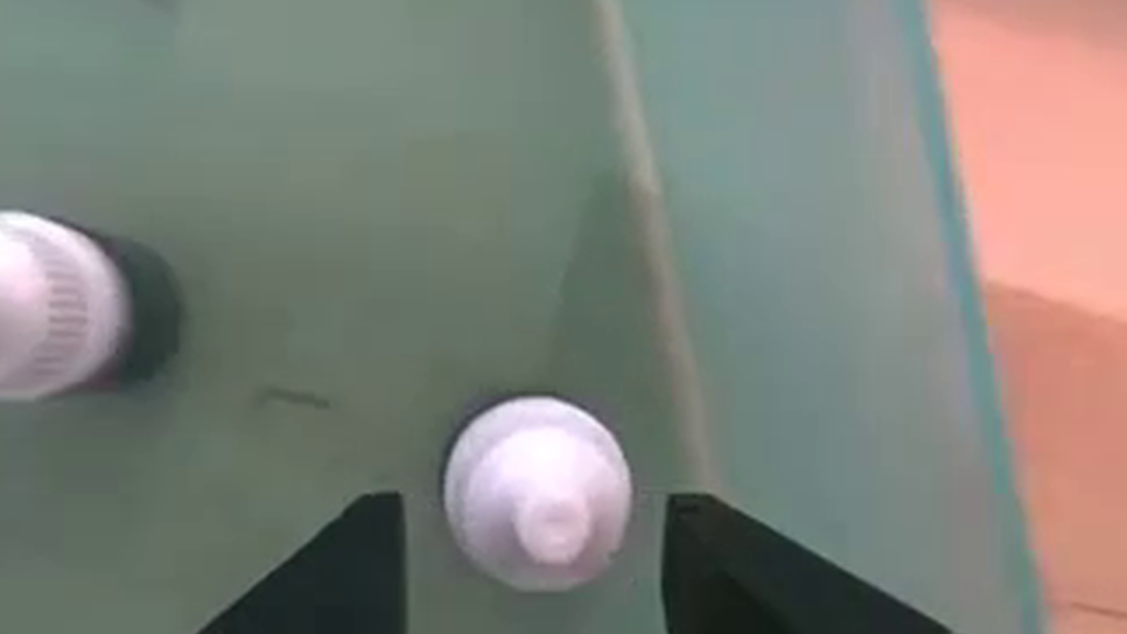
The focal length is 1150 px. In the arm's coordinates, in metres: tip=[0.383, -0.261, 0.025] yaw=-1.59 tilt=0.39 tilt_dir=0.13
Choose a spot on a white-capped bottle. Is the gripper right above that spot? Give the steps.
White-capped bottle: pixel (533, 488)
Going straight down, the gripper lands at: (560, 554)
Gap right in the picture ≈ -0.002 m
Gap up in the picture ≈ 0.007 m
Picture right, in the arm's axes = (cos(yaw), sin(yaw)) = (cos(-1.59), sin(-1.59)) = (-0.019, -1.000)
Picture up, in the arm's axes = (-sin(yaw), cos(yaw)) = (1.000, -0.019)
Move = gap right * picture right + gap up * picture up = -0.002 * (-0.019, -1.000) + 0.007 * (1.000, -0.019) = (0.007, 0.002) m
Target = tip + move = (0.383, -0.261) + (0.007, 0.002) = (0.390, -0.259) m
Distance to move = sqrt(0.007^2 + 0.002^2) = 0.007 m
Lined up (within 0.02 m)? 0.007 < 0.02, so yes
